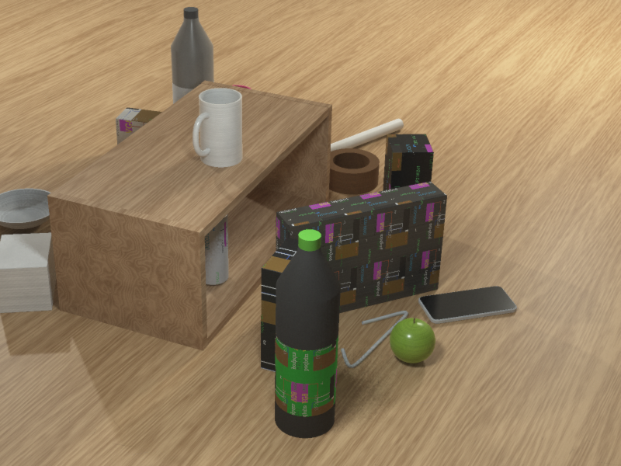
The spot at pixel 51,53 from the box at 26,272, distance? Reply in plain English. A straight line from the spot at pixel 51,53 to the box at 26,272 would be 3.9 ft long.
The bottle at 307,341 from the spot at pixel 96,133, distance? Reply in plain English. A straight line from the bottle at 307,341 to the spot at pixel 96,133 would be 3.7 ft long.
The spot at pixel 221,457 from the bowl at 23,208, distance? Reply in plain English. A straight line from the spot at pixel 221,457 to the bowl at 23,208 would be 2.7 ft long.
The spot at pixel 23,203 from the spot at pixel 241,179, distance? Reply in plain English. A straight line from the spot at pixel 23,203 to the spot at pixel 241,179 would be 1.8 ft long.
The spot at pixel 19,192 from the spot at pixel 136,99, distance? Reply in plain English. A straight line from the spot at pixel 19,192 to the spot at pixel 136,99 would be 1.8 ft long.
